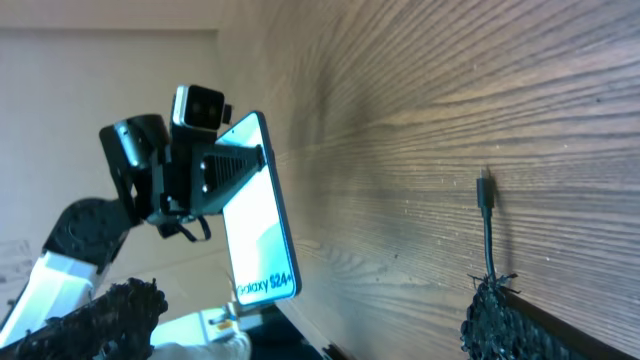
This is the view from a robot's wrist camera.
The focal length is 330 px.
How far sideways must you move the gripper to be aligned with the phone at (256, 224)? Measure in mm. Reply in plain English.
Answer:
Lining my fingers up with the phone at (256, 224) takes a sideways move of 51 mm left.
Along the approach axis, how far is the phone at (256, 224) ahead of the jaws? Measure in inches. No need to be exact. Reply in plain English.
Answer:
The approach depth from the fingertips to the phone at (256, 224) is about 6 in.
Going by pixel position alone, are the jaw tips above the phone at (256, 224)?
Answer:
No.
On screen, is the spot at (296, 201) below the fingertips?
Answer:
No.
